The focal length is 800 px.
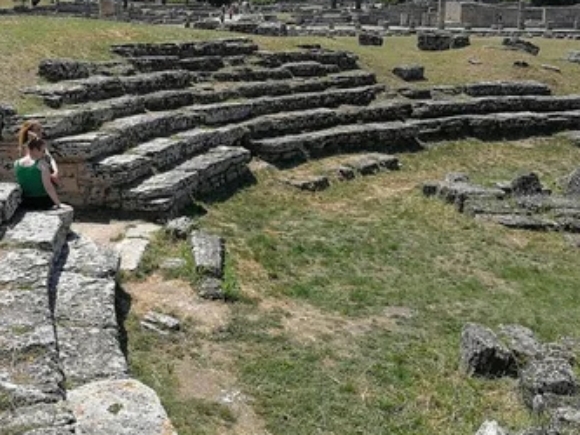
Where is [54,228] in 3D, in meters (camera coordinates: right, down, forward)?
(-2.63, 0.13, 8.89)

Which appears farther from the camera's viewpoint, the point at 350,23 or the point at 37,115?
the point at 350,23

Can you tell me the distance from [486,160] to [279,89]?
16.2ft

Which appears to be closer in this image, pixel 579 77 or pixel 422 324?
pixel 422 324

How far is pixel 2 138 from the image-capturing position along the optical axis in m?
12.9

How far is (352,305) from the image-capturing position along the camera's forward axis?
9.51 meters

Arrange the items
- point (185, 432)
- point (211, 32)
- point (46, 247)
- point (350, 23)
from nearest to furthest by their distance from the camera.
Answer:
point (185, 432)
point (46, 247)
point (211, 32)
point (350, 23)

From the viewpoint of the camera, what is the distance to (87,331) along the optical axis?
7.21 meters

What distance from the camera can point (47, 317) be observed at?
6.75 metres

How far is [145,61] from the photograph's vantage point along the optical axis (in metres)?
17.8

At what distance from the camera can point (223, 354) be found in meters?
7.92

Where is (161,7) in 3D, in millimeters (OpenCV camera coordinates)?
(-9929, -16167, 60485)

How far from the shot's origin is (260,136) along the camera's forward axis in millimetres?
16209

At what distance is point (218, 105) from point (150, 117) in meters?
2.07

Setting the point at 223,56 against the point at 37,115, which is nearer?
the point at 37,115

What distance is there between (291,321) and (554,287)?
3748 mm

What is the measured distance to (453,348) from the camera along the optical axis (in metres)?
8.50

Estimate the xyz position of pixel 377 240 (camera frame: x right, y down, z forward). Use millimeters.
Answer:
(1273, 336, 11938)

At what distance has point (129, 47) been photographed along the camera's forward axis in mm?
18167

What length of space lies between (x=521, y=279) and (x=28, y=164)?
647 centimetres

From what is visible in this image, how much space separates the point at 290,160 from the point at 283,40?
7628 millimetres

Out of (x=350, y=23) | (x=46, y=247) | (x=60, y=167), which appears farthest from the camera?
(x=350, y=23)

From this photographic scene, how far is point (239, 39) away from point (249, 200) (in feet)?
29.6
